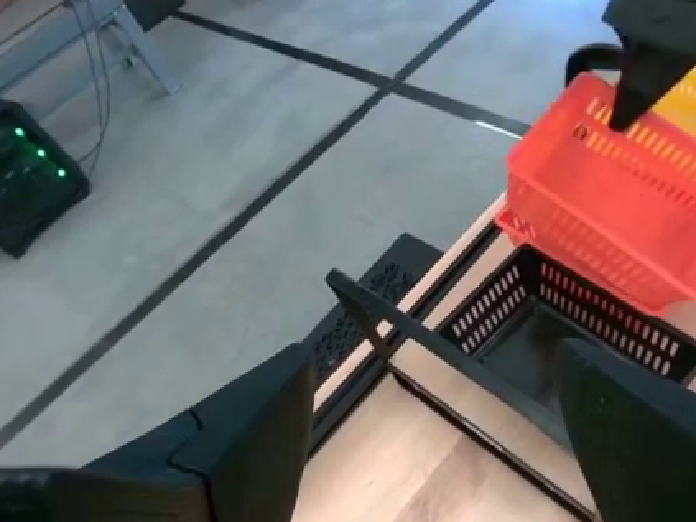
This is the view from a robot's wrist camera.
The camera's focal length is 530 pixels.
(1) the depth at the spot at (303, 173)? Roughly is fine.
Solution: 2.1 m
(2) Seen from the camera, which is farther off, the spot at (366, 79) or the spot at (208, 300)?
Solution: The spot at (366, 79)
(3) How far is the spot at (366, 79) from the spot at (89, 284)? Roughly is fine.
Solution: 1.4 m
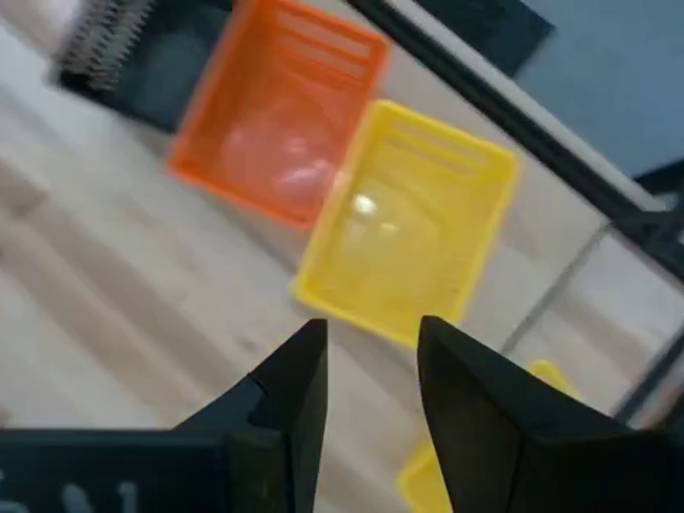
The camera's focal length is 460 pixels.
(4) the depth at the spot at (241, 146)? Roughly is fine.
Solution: 0.4 m
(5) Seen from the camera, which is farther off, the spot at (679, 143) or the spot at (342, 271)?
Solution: The spot at (679, 143)
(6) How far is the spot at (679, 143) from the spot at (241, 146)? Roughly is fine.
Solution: 1.2 m
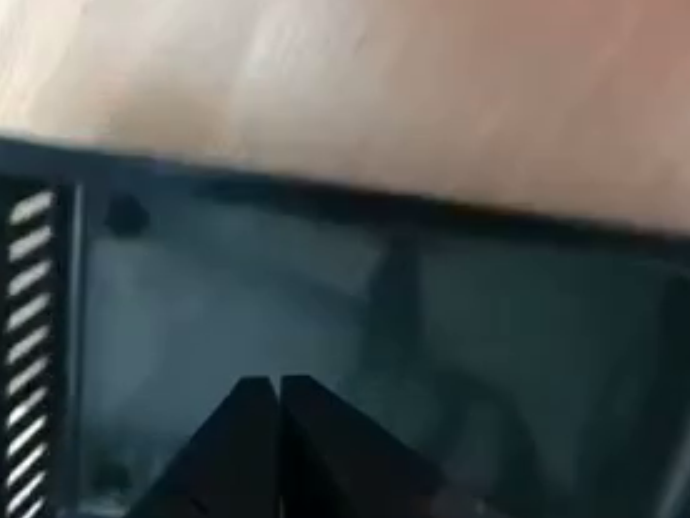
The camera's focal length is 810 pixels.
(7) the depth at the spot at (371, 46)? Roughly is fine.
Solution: 0.2 m
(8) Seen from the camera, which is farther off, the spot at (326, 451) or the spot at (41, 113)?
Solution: The spot at (41, 113)
